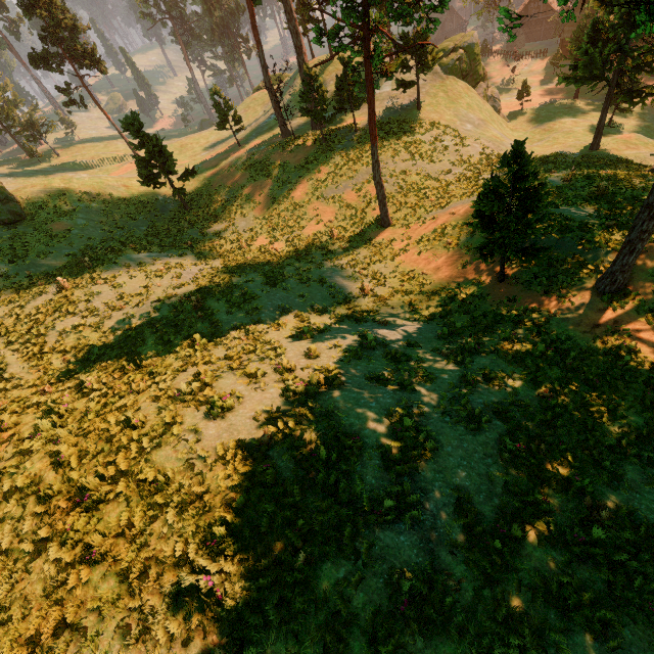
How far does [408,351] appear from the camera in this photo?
40.4 ft

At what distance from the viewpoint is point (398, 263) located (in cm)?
2139

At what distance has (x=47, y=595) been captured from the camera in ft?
17.6

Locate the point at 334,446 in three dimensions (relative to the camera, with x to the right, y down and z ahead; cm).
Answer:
(16, 256, 702)

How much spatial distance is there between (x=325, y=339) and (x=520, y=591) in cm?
883

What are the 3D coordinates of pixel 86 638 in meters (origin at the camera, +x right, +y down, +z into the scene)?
(-3.67, 4.74, 4.98)

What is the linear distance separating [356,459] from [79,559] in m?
5.26

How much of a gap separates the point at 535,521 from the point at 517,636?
215cm

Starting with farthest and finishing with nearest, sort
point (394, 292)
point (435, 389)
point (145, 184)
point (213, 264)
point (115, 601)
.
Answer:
point (145, 184)
point (213, 264)
point (394, 292)
point (435, 389)
point (115, 601)

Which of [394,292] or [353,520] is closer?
[353,520]

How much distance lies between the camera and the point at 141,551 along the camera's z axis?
18.9ft

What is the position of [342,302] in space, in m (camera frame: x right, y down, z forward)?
(0.86, -1.31, 17.81)

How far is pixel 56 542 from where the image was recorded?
5.97m

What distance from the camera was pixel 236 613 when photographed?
5113mm

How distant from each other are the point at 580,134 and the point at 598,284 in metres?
34.4

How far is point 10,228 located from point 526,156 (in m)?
34.3

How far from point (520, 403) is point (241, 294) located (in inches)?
514

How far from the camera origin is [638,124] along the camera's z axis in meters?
39.2

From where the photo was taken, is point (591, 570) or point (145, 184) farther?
point (145, 184)

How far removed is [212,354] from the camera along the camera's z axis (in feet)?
40.3

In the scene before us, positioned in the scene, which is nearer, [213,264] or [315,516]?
[315,516]

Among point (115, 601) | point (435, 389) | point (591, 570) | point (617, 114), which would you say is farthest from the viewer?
point (617, 114)

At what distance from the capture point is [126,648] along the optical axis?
195 inches
